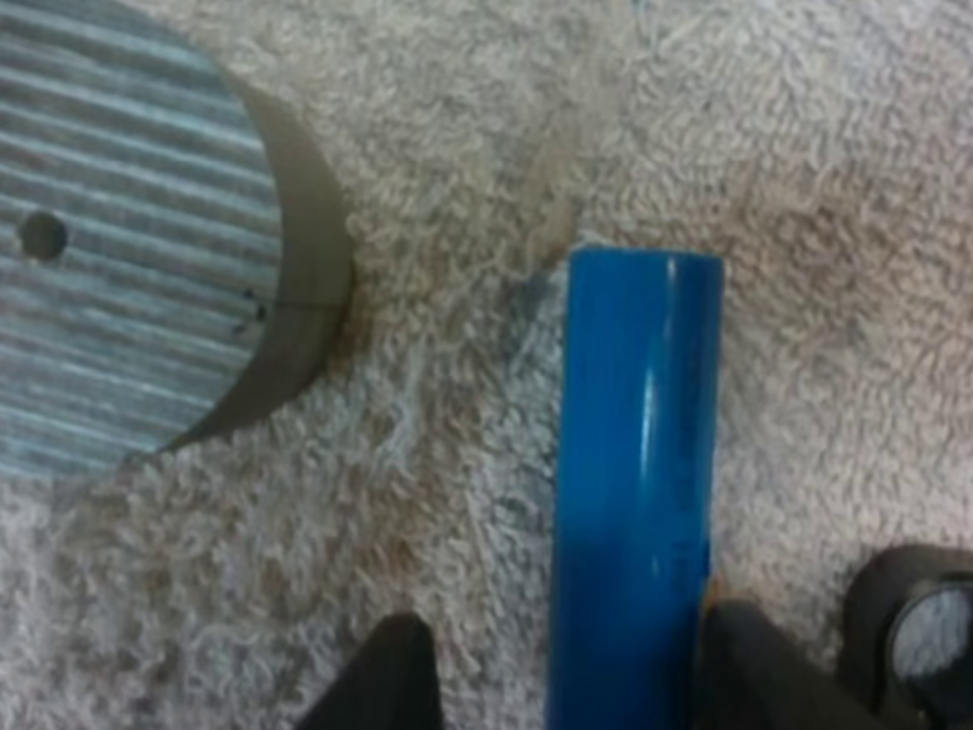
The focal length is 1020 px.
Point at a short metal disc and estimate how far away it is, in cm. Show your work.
Position in the image: (114, 232)
Edge pixels: (127, 9), (127, 453)
Apparent size = 453 − 9 = 444 px
Real size ≈ 4.4 cm
Depth = focal length × real size ÷ apparent size = 1020 × 4.4 ÷ 444 = 10.1 cm
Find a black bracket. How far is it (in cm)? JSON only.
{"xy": [948, 653], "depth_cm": 12.2}
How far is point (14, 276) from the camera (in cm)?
10.3
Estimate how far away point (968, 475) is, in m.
0.13
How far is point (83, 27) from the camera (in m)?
0.10
